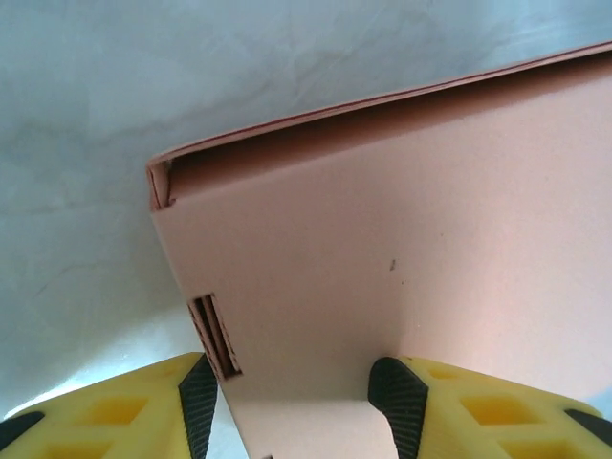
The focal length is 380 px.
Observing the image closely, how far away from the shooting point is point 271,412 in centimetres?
9.1

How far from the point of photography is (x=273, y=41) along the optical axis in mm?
106

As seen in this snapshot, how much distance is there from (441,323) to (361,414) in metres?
0.03

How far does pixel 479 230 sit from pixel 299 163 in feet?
0.16

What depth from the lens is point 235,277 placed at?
76mm

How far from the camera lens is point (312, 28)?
11.2 cm

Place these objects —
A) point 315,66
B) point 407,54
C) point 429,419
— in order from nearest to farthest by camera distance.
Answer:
point 429,419 → point 315,66 → point 407,54

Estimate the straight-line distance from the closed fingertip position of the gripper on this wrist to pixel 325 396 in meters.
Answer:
0.009

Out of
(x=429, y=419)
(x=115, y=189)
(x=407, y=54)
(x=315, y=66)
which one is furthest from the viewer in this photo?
(x=407, y=54)

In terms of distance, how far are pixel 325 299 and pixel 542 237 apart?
0.200 feet

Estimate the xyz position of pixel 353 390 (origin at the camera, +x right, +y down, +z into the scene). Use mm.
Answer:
(14, 41, 96)

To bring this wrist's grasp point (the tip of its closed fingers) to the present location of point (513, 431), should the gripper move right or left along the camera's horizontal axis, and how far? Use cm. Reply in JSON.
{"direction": "right", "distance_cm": 3.2}

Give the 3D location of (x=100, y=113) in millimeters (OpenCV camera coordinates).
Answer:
(-46, -27, 85)

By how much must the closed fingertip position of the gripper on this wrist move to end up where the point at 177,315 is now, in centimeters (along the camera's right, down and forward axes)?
(-3.6, -1.1, 1.4)

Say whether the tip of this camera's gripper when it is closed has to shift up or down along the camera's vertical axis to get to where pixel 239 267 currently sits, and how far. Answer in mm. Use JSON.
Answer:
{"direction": "up", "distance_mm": 28}

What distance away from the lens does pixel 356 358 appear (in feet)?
0.30

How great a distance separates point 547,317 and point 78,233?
129 millimetres

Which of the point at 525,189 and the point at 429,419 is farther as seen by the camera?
the point at 525,189

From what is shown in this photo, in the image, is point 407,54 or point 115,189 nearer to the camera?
point 115,189

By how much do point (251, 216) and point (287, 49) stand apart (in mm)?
62

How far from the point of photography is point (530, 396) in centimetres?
6.7

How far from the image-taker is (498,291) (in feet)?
0.33

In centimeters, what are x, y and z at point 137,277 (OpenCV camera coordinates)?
(-4.3, 1.2, 9.8)

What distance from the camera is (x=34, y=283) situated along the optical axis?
0.278ft

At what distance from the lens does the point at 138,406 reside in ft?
0.22

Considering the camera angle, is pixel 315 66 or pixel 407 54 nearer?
pixel 315 66

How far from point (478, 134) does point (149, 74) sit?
7.7cm
